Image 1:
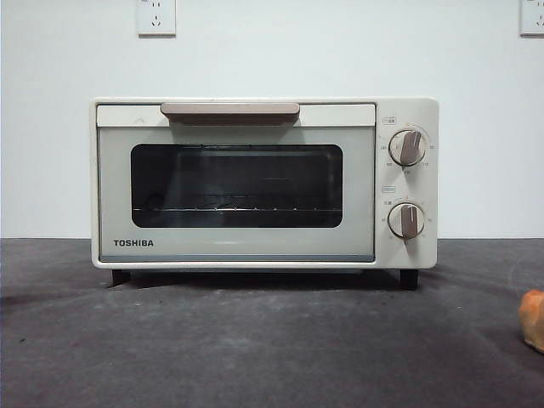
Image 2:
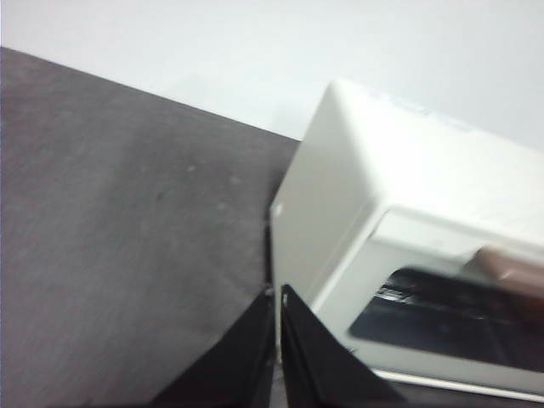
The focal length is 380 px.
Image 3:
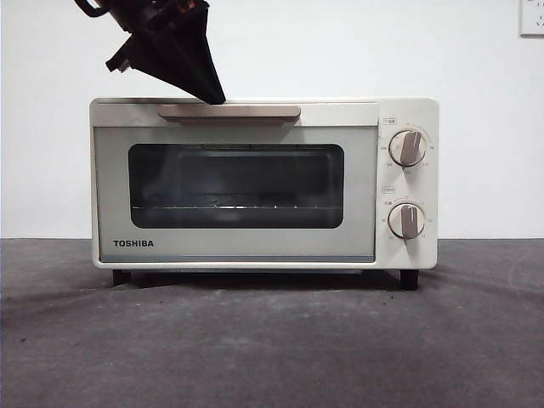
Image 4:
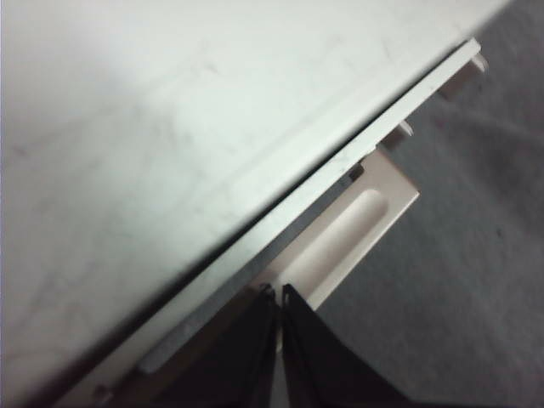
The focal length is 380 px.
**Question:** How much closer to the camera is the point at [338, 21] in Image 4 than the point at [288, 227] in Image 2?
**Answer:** 0.231 m.

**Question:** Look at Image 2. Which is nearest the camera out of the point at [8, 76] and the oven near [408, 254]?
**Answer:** The oven near [408, 254].

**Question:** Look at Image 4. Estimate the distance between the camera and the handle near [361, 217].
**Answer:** Around 0.138 m.

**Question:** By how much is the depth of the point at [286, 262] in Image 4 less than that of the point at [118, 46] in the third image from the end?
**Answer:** 0.485 m.

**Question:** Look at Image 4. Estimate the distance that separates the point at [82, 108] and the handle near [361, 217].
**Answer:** Around 0.097 m.

